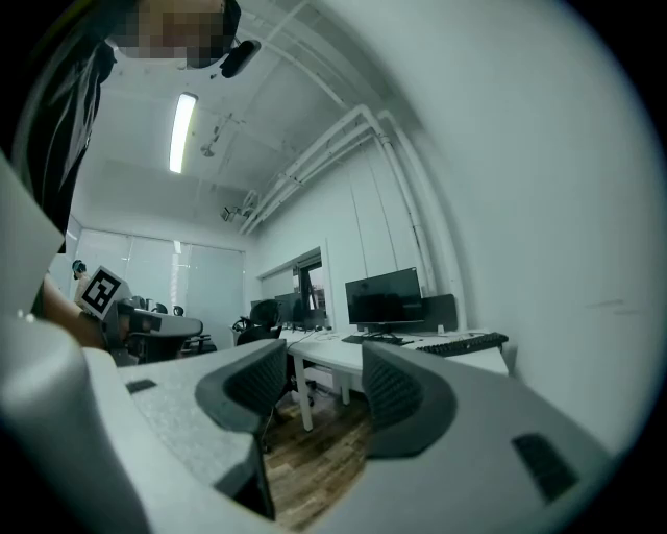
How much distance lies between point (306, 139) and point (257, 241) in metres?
2.428

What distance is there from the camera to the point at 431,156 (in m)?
1.101

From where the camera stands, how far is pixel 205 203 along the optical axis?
2821 millimetres

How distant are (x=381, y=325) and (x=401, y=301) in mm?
309

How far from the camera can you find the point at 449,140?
0.888 m

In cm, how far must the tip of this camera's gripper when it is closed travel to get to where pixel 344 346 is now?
103.6

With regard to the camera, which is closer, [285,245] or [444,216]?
[444,216]

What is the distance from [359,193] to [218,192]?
333.4cm

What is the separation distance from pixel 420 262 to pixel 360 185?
1102 millimetres

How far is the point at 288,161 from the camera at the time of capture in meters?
2.516

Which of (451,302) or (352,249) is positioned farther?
(352,249)

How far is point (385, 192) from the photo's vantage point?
142.7 centimetres

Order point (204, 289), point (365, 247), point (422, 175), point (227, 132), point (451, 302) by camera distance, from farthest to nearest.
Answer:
point (204, 289) → point (227, 132) → point (365, 247) → point (422, 175) → point (451, 302)

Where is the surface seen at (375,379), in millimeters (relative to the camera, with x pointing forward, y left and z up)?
(78, -27, -65)

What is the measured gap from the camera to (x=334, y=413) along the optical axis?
116.6 centimetres

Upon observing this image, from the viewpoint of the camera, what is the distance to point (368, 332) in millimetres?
1275

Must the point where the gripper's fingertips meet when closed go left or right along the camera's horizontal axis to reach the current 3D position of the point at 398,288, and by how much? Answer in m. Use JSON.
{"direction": "right", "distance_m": 0.492}

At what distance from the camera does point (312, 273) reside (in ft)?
8.007

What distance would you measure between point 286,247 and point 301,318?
1.315 meters

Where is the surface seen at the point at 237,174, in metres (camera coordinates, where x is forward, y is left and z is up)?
(2.651, 1.833, 1.833)

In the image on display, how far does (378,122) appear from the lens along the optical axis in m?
1.328

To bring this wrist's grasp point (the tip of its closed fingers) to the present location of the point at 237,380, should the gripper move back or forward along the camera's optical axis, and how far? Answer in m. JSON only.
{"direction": "back", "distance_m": 0.053}

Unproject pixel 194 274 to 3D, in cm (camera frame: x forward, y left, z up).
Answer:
(246.5, 254.0, -16.2)

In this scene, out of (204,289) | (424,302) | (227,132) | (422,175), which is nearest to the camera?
(424,302)

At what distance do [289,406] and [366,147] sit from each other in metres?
3.048

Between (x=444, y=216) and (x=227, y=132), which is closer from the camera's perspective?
(x=444, y=216)

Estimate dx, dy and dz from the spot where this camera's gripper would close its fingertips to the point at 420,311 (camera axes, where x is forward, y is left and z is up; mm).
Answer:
(808, -597, -237)
